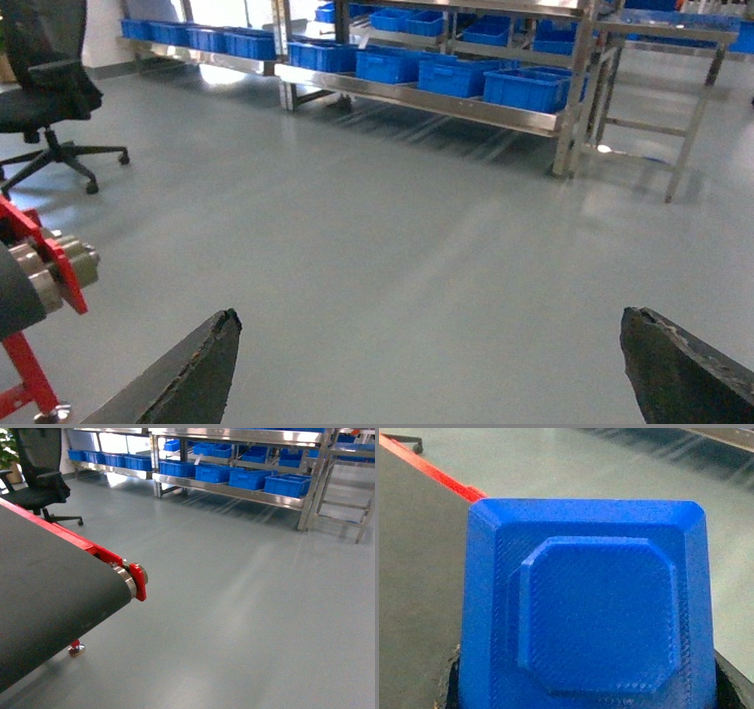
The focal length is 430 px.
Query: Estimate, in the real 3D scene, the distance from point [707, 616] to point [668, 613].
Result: ~1.0 cm
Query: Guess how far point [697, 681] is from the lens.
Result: ~7.8 cm
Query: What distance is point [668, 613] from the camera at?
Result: ~7.7 cm
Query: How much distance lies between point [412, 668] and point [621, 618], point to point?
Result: ~40.9 cm
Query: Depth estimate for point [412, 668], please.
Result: ~43.6 cm
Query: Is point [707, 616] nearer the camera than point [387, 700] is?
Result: yes
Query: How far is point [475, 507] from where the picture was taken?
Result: ~8.3 cm
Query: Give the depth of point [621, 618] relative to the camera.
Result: ~7.5 cm
